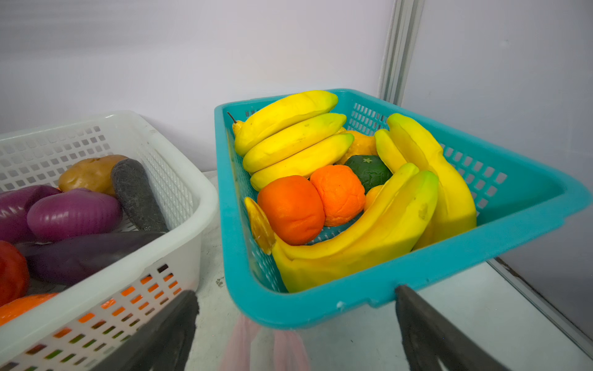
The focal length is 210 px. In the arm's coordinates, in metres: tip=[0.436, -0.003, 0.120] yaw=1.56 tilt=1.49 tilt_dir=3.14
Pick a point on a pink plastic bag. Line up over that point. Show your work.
Pink plastic bag: pixel (291, 360)
Where the gripper would land: (290, 298)
Offset right in the picture: about -0.005 m
Offset up in the picture: about 0.015 m (measured parallel to the ground, though from here the point appears below the landing spot)
Picture right, in the arm's axes = (cos(yaw), sin(yaw)) = (cos(1.56), sin(1.56)) = (0.011, 1.000)
Picture up, in the arm's axes = (-sin(yaw), cos(yaw)) = (-1.000, 0.011)
Move = offset right * picture right + offset up * picture up = -0.005 * (0.011, 1.000) + 0.015 * (-1.000, 0.011) = (-0.015, -0.005) m
Target = tip + move = (0.436, -0.003) + (-0.015, -0.005) = (0.421, -0.008) m
Length of the move = sqrt((-0.015)^2 + (-0.005)^2) = 0.016 m
Lined up to begin with (within 0.02 m)? 0.016 < 0.02, so yes
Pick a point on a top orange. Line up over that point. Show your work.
Top orange: pixel (334, 179)
Where the gripper would land: (290, 298)
Offset right in the picture: about 0.047 m
Offset up in the picture: about 0.144 m
Picture right, in the arm's axes = (cos(yaw), sin(yaw)) = (cos(1.56), sin(1.56)) = (0.011, 1.000)
Picture up, in the arm's axes = (-sin(yaw), cos(yaw)) = (-1.000, 0.011)
Move = offset right * picture right + offset up * picture up = 0.047 * (0.011, 1.000) + 0.144 * (-1.000, 0.011) = (-0.143, 0.049) m
Target = tip + move = (0.436, -0.003) + (-0.143, 0.049) = (0.293, 0.046) m
Length of the move = sqrt((-0.143)^2 + 0.049^2) = 0.151 m
Lined up to begin with (within 0.02 m)? 0.151 >= 0.02, so no
